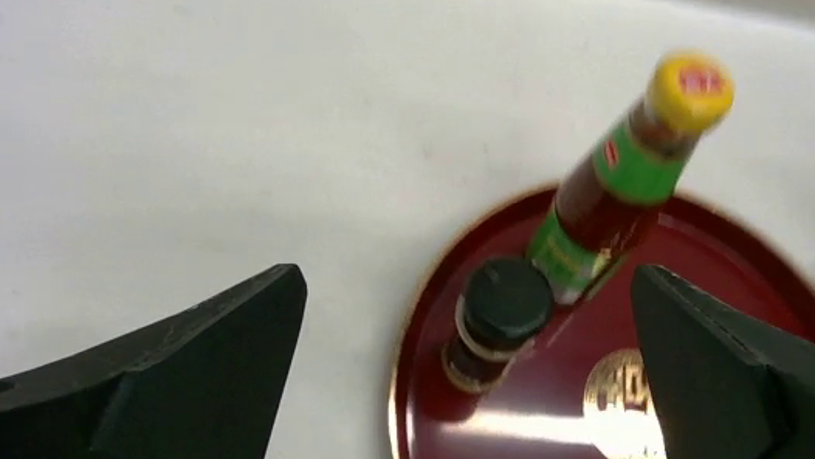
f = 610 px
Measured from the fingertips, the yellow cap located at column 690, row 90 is 0.136 m away.
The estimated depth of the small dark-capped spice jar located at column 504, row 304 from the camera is 0.267 m.
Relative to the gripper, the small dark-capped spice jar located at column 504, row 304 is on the right.
